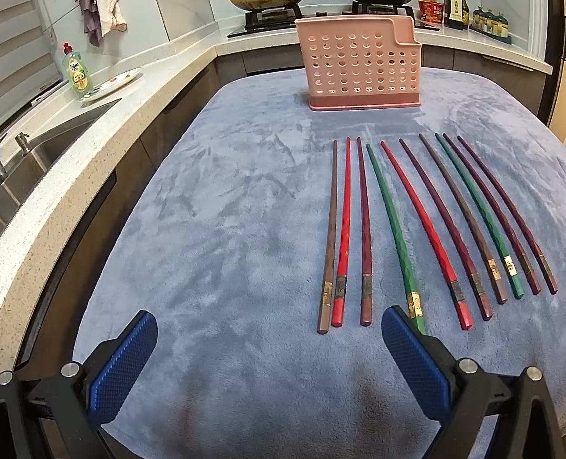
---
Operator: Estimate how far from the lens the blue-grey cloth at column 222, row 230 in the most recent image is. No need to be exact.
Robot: 26 cm
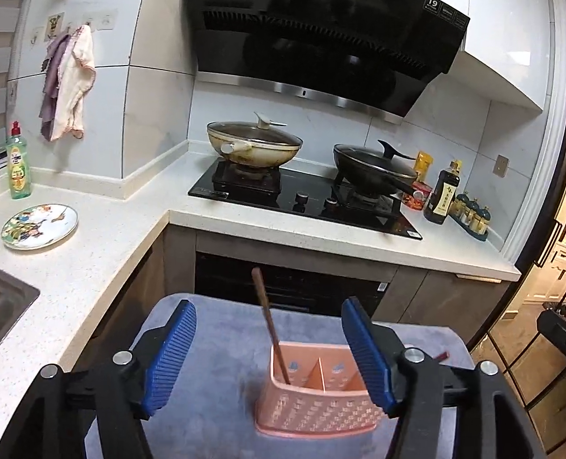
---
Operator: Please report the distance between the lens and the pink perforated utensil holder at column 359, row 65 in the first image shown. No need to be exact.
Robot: 33 cm
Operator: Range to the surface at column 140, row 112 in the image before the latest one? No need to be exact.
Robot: 39 cm
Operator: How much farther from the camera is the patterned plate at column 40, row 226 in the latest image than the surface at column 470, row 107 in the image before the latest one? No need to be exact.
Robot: 8 cm
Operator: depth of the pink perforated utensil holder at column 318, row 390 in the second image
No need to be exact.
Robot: 24 cm
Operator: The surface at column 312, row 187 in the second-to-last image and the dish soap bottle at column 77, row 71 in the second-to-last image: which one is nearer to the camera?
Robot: the surface at column 312, row 187 in the second-to-last image
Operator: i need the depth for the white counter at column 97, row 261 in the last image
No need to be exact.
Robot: 42 cm
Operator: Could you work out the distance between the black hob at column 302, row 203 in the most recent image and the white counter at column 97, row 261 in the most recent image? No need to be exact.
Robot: 59 cm
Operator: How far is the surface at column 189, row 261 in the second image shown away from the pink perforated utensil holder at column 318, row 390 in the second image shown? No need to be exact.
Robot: 60 cm
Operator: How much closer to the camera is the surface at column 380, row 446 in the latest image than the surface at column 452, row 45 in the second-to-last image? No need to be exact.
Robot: 32 cm
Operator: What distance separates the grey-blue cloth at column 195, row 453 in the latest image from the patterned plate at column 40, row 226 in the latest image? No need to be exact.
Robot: 55 cm
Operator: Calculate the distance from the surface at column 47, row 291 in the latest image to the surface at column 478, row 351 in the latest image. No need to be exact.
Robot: 171 cm
